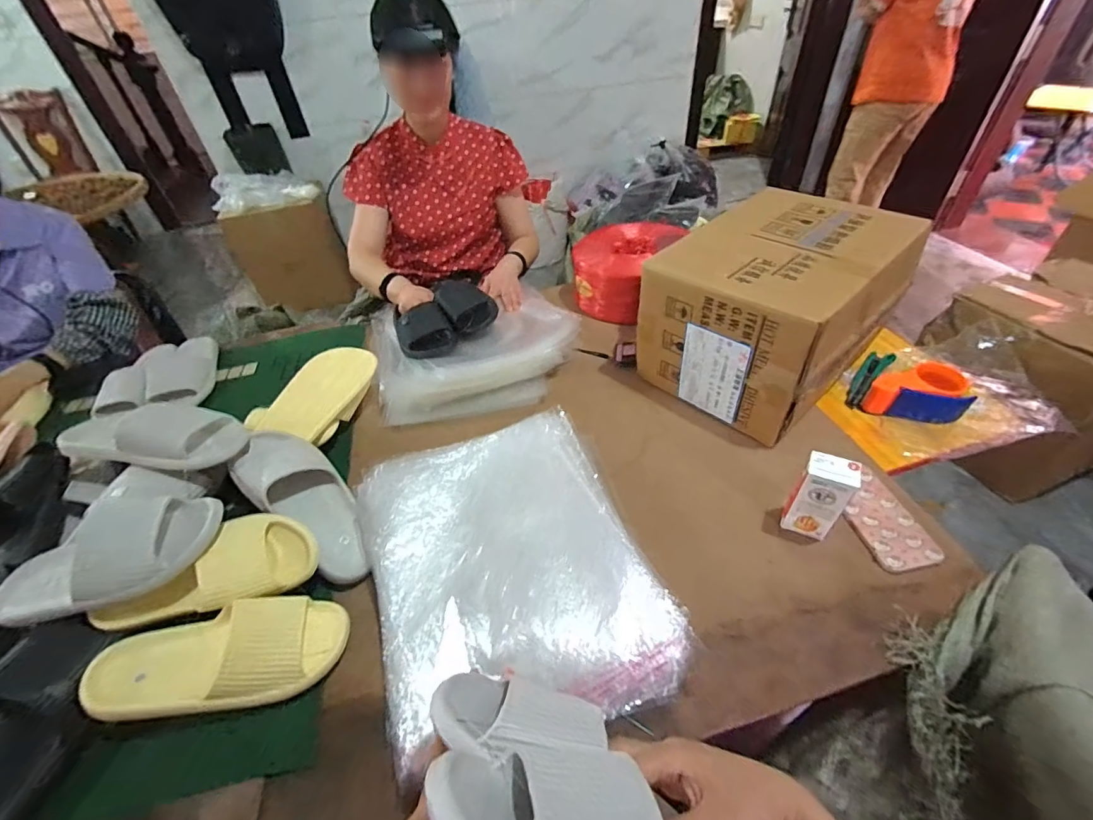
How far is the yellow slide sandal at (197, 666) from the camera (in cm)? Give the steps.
Endpoints: (80, 678), (348, 641)
True size: about 30.2 cm
Apparent size = sqrt((348 - 80)^2 + (678 - 641)^2) = 271 px
Focal length: about 460 px
Distance from the camera = focal length * true size / apparent size = 460 * 30.2 / 271 = 51.3 cm
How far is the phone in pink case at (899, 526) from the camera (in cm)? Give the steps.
Endpoints: (862, 467), (943, 559)
True size: about 17.2 cm
Apparent size = sqrt((943 - 862)^2 + (559 - 467)^2) = 123 px
Distance from the camera = focal length * true size / apparent size = 460 * 17.2 / 123 = 64.3 cm
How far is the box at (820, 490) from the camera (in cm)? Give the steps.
Endpoints: (843, 457), (804, 537)
True size: about 11.6 cm
Apparent size = sqrt((843 - 804)^2 + (537 - 457)^2) = 89 px
Distance from the camera = focal length * true size / apparent size = 460 * 11.6 / 89 = 60.0 cm
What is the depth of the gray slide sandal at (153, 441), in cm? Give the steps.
Endpoints: (59, 435), (248, 445)
True size: about 27.0 cm
Apparent size = sqrt((248 - 59)^2 + (445 - 435)^2) = 189 px
Distance from the camera = focal length * true size / apparent size = 460 * 27.0 / 189 = 65.7 cm
